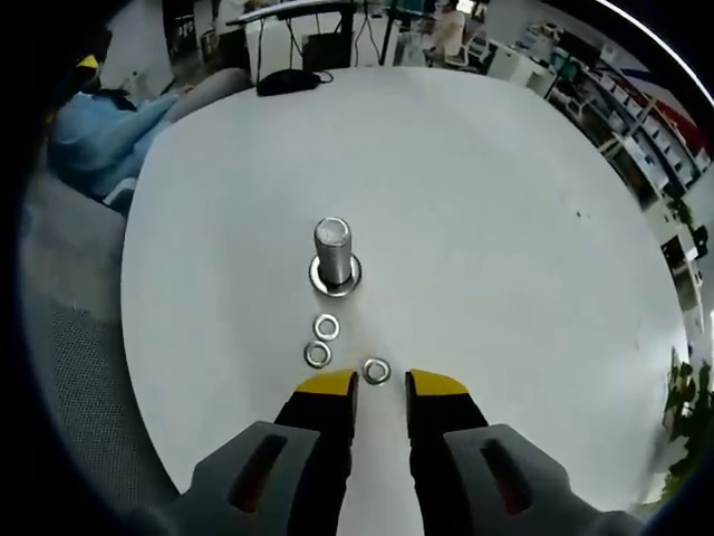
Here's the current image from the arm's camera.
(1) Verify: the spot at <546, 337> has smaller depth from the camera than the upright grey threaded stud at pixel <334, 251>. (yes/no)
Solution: no
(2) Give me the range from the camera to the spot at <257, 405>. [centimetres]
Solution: 13 centimetres
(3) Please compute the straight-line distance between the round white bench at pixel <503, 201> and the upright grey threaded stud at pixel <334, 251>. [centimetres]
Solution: 21 centimetres
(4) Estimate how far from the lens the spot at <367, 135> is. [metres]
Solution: 0.25 metres
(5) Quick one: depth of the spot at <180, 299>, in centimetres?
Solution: 15 centimetres
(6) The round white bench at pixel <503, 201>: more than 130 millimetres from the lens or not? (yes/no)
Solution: yes
